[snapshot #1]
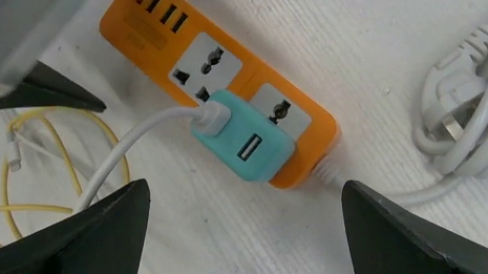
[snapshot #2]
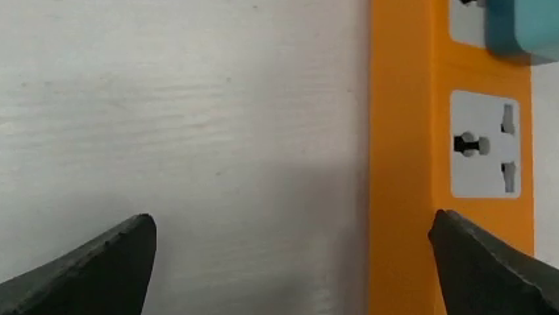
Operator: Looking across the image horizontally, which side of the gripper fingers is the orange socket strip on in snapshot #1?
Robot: Left
